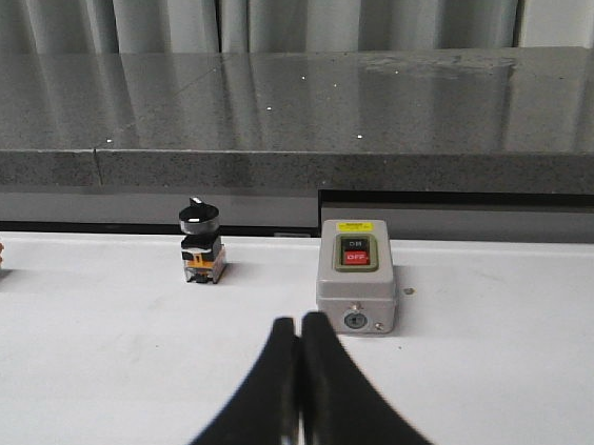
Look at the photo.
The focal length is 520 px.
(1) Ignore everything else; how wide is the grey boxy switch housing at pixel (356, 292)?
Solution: 5.6 cm
